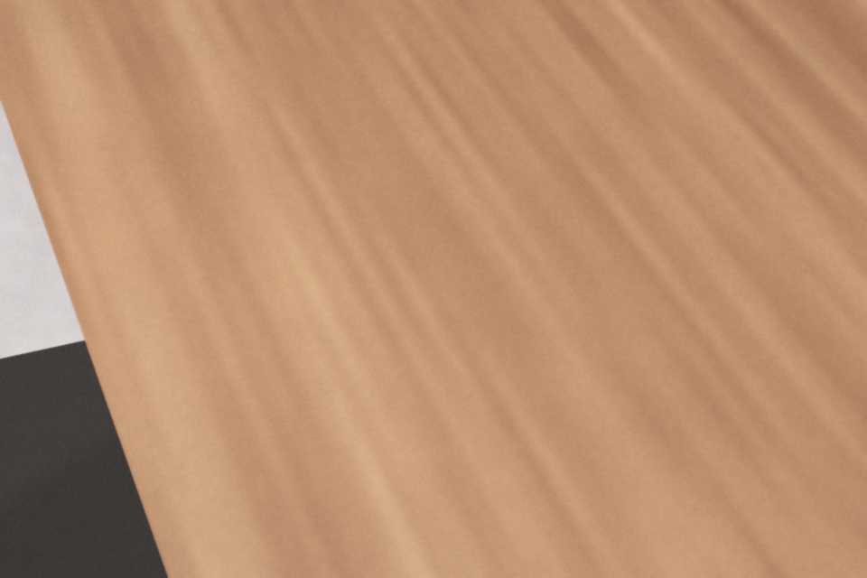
The spot at pixel <442, 194> and the spot at pixel <626, 488>: distance? I need it in inches. Tell me briefly. -> Close to 2 inches.
The spot at pixel <106, 388> and the spot at pixel <516, 290>: distance? I need it in inches. Tell me briefly. -> Close to 2 inches.
The spot at pixel <220, 174> and the spot at pixel <37, 499>: distance? I need it in inches. Tell me briefly. -> Close to 16 inches.
what is distance of the spot at pixel <220, 174> to the camera
I need it in inches. Tell me briefly. -> 6 inches.
Could you estimate how far the spot at pixel <626, 488> is from the camera? I need it in inches. Tell me briefly. -> Looks like 5 inches.
Give me the difference in range between the spot at pixel <37, 499> and the spot at pixel <106, 388>, the first being farther. I need it in inches. Answer in a sentence. -> The spot at pixel <37, 499> is 15 inches farther back.
What is the distance between the camera and the spot at pixel <442, 194>? I need it in inches. Tell me briefly. -> About 6 inches from the camera.
